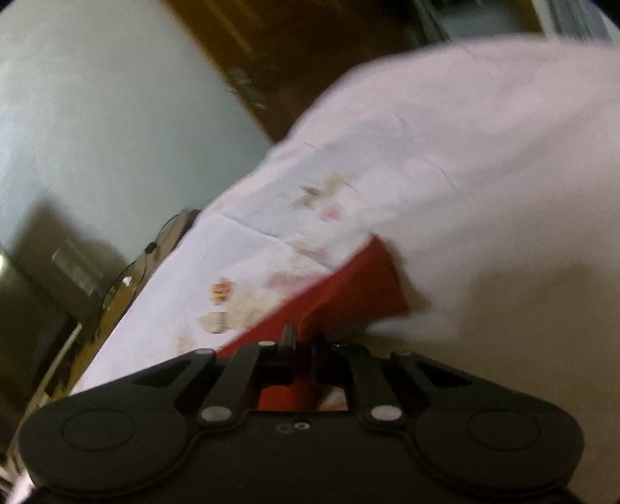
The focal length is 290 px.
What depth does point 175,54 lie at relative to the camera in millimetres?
832

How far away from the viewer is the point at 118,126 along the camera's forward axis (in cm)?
83.4

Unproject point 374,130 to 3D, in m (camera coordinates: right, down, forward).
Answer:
(0.079, -0.143, 0.276)

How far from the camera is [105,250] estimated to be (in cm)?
95.4

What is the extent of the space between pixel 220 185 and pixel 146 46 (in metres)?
0.70

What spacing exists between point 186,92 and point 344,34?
29.35 inches

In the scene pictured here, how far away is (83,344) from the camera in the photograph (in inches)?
30.55

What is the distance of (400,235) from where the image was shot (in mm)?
164

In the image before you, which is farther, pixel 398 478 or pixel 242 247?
pixel 242 247

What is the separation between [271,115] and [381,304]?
3.468ft

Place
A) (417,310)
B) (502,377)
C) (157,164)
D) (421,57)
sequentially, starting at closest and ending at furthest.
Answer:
1. (502,377)
2. (417,310)
3. (421,57)
4. (157,164)

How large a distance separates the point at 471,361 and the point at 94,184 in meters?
1.19

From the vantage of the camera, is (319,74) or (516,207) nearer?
(516,207)

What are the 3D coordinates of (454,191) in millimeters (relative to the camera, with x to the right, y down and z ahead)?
(96, -45, 157)

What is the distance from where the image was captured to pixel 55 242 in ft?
2.70

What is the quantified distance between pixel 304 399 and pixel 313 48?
1274mm

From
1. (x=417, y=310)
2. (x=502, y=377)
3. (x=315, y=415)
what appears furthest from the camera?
(x=417, y=310)

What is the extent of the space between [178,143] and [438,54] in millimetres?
966

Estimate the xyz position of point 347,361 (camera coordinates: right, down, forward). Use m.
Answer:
(0.015, 0.032, 0.090)

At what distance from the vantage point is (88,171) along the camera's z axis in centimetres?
82.6

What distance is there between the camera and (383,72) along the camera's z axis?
0.39m

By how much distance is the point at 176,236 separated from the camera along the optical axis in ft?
3.02

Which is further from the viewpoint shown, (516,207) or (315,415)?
(516,207)
